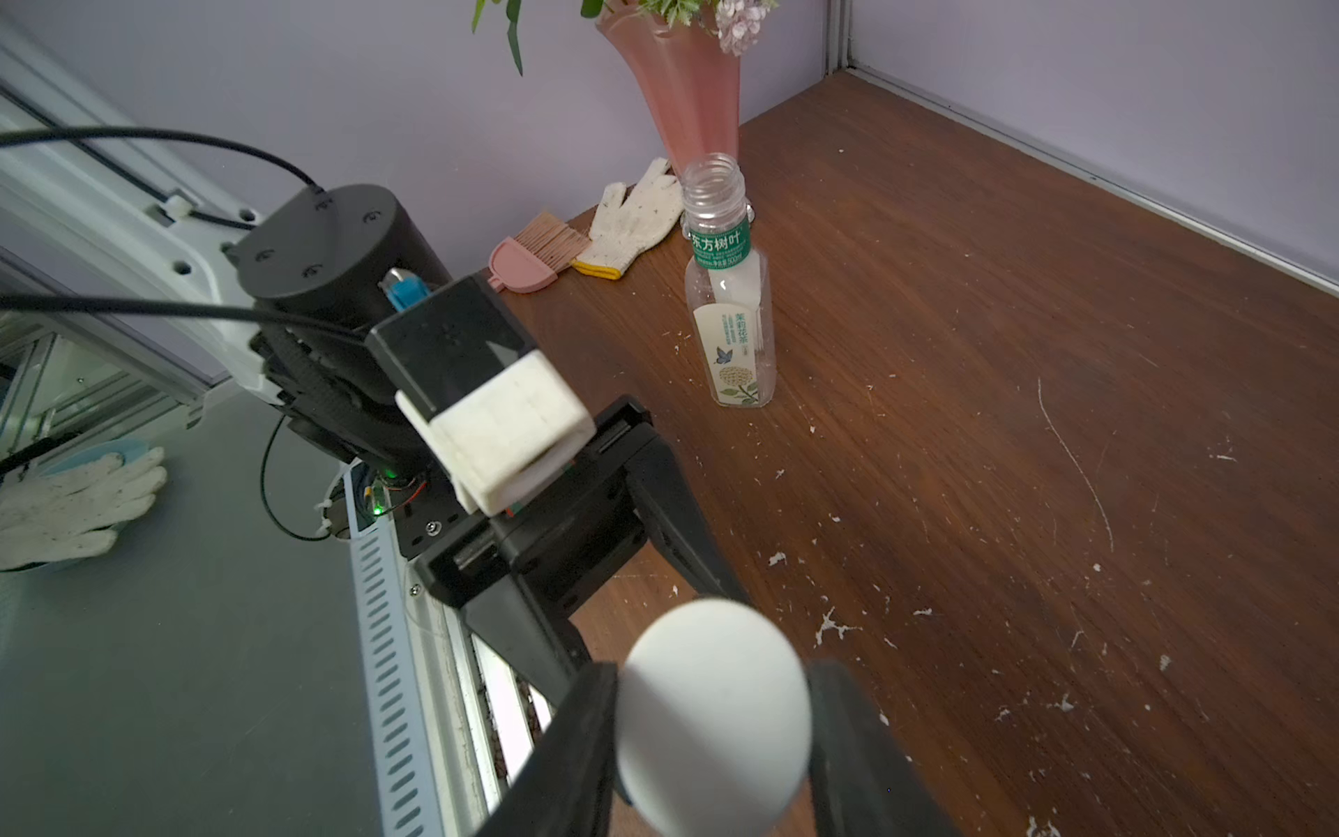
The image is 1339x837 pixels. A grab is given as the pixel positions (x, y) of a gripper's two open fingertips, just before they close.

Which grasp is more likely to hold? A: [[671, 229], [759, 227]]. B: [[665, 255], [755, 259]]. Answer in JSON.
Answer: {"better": "A", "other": "slips"}

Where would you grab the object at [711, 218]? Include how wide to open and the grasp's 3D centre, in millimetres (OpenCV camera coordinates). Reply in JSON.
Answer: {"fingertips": [[672, 234], [762, 217]], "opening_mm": 60, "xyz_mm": [17, -122, 313]}

